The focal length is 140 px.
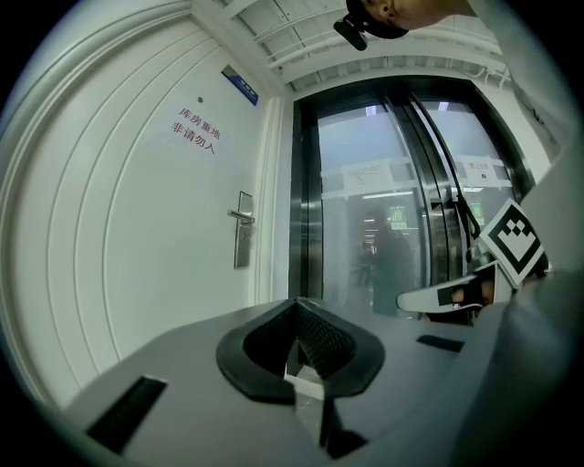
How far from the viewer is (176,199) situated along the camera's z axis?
1.130ft

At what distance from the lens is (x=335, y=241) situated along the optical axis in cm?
86.2

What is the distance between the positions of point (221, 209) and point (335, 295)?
795 mm

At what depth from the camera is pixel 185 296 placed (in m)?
0.35

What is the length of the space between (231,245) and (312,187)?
0.72m

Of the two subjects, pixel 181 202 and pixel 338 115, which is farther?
pixel 338 115

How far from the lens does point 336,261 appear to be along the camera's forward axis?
33.09 inches

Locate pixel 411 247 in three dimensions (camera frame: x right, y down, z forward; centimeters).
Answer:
(67.0, 8.4, 63.6)

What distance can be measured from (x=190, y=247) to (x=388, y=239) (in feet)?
3.09

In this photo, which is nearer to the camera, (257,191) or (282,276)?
(257,191)

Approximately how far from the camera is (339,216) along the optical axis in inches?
34.25

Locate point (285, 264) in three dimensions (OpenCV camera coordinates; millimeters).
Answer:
(-42, 190, 796)

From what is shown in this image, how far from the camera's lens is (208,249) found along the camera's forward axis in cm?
44.2

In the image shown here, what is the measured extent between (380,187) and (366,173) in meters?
0.14

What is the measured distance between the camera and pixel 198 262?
40.4 centimetres

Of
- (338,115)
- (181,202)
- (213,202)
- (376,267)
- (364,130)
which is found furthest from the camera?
(338,115)

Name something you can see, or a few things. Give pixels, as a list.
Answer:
- dark-framed glass wall [392,227]

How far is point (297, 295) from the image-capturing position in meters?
0.80
